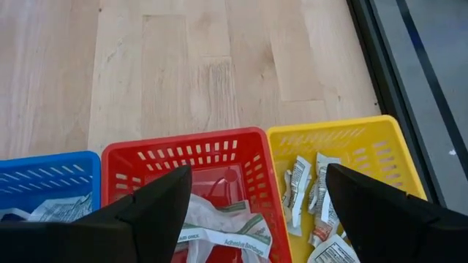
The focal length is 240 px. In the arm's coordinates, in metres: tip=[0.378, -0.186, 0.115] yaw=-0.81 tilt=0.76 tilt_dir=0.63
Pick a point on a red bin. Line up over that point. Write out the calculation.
Red bin: pixel (183, 156)
Spot straight below the gripper: (231, 201)
Gap right in the picture ≈ -0.042 m
Gap up in the picture ≈ 0.030 m
Picture right, in the arm's axes = (cos(yaw), sin(yaw)) = (cos(-0.81), sin(-0.81)) = (0.689, -0.724)
Picture up, in the arm's axes = (-sin(yaw), cos(yaw)) = (0.724, 0.689)
Move = gap right * picture right + gap up * picture up = -0.042 * (0.689, -0.724) + 0.030 * (0.724, 0.689) = (-0.007, 0.051) m
New position = tip + move = (0.378, -0.186) + (-0.007, 0.051) = (0.371, -0.135) m
Distance to move = sqrt((-0.007)^2 + 0.051^2) = 0.051 m
Lined up already (within 0.02 m)? 0.051 >= 0.02, so no
